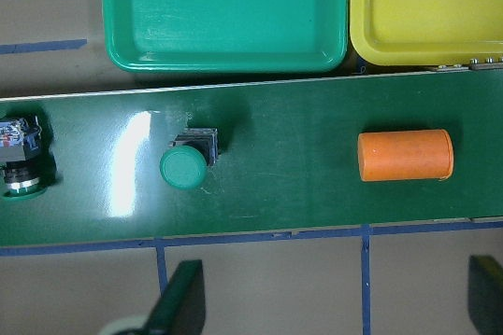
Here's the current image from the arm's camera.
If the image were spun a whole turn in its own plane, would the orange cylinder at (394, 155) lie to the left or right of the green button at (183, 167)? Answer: Right
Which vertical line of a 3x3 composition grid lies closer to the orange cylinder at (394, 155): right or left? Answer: Right
